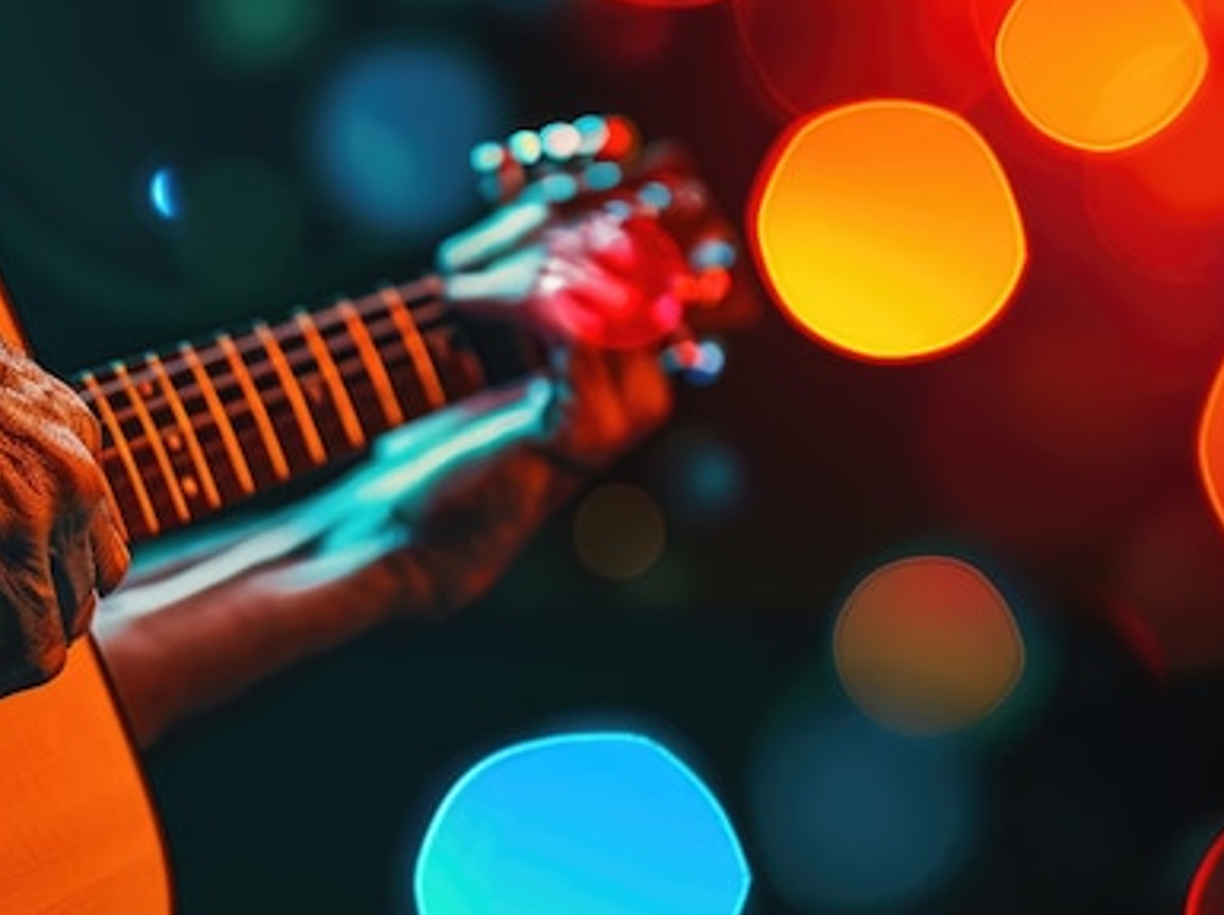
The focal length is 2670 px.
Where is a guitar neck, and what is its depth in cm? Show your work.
Location: (275, 401)
Edges: (106, 462), (462, 332)
Apparent size = √((462 - 106)² + (462 - 332)²) = 379 px
Actual size ≈ 19.0 cm
Distance from the camera = focal length · actual size / apparent size = 2670 · 19.0 / 379 = 133.9 cm
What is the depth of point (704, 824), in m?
1.733
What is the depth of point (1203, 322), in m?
1.840
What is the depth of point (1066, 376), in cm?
182.5
